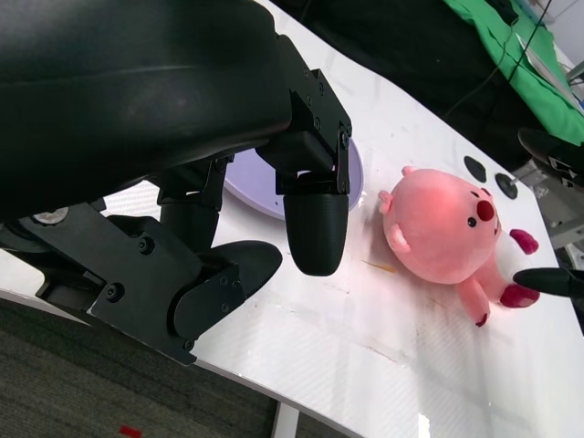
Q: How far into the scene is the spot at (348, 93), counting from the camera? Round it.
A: 0.52 m
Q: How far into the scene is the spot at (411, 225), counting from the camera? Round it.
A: 0.34 m
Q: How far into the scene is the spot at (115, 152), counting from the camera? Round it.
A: 0.06 m
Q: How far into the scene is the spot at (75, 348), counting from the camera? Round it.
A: 0.74 m
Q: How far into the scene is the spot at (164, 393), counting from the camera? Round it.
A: 0.78 m
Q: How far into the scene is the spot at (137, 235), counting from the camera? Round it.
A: 0.09 m
